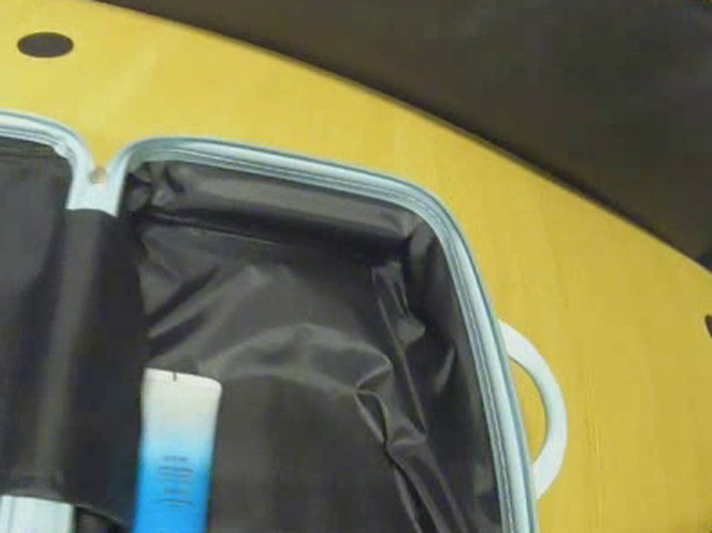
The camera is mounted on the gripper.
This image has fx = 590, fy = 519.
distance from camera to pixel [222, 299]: 13.2 inches
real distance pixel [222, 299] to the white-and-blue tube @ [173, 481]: 5.3 inches
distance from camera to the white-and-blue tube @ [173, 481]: 9.2 inches
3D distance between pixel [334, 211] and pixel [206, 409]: 6.6 inches
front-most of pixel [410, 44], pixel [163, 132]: pixel [163, 132]
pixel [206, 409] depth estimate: 10.9 inches
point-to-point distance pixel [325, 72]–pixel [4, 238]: 18.2 inches
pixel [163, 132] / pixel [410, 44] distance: 11.3 inches
